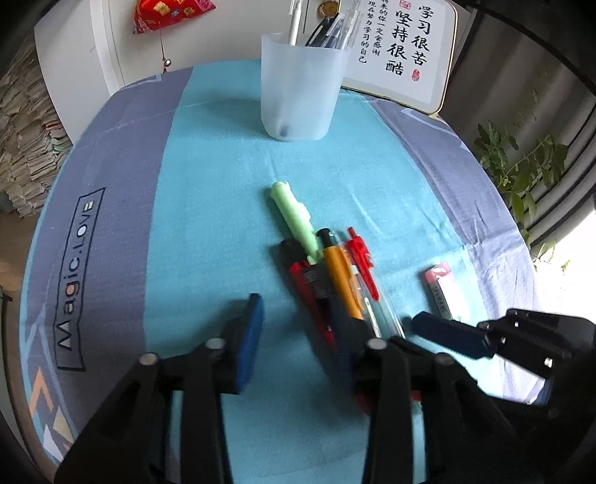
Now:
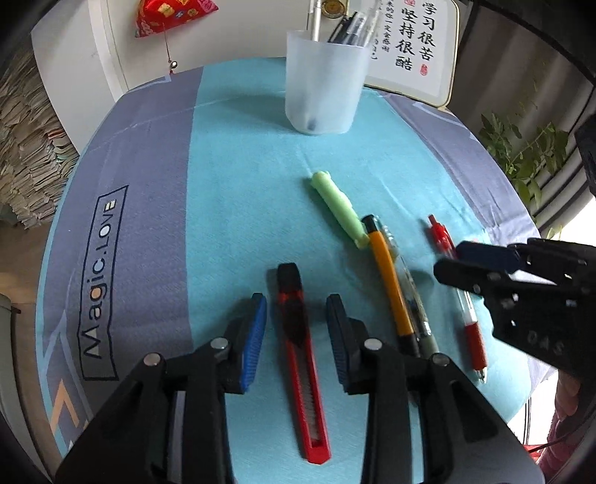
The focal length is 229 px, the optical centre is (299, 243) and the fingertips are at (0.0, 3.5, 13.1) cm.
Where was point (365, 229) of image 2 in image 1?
[320, 244]
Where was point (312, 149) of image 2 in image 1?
[282, 156]
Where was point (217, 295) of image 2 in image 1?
[172, 300]
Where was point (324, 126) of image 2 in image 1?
[297, 133]
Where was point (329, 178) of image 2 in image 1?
[287, 189]
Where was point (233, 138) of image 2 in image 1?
[206, 143]
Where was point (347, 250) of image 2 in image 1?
[301, 264]
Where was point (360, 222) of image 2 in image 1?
[314, 236]
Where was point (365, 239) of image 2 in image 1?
[318, 255]
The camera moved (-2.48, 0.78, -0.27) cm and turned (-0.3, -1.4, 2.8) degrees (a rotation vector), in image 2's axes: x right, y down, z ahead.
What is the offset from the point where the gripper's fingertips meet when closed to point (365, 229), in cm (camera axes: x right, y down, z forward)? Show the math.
Same point in image 1: (320, 244)
Lens distortion: too large to triangulate
Depth ≈ 14.4 cm
Right of the camera ≈ 4.3 cm
Down from the camera ≈ -0.9 cm
From the fingertips = (right, down, depth) − fingertips = (4.3, -0.9, 14.4) − (0.0, 3.5, 13.1) = (4.3, -4.4, 1.3) cm
Would closing now pinch that exact spot? no
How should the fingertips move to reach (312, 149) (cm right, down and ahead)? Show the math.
Same point in image 1: (282, 156)
Lens distortion: small
With the camera's turn undone = (282, 156) rotated by (0.3, 1.4, -2.8) degrees = (283, 156)
Parallax in x = 283 − 312 = -29 px
Pixels from centre = 283 − 299 = -16 px
Depth = (focal length × move right − pixels from centre × move ahead) / parallax = (229 × (-2.48) − (-16) × (-0.27)) / (-29) = (-567.92 − 4.32) / (-29) = -572.24 / (-29) = 19.7 cm
Right of the camera ≈ 1.2 cm
Down from the camera ≈ -8.6 cm
From the fingertips = (right, down, depth) − fingertips = (1.2, -8.6, 19.7) − (0.0, 3.5, 13.1) = (1.2, -12.1, 6.6) cm
Would closing now pinch that exact spot? no
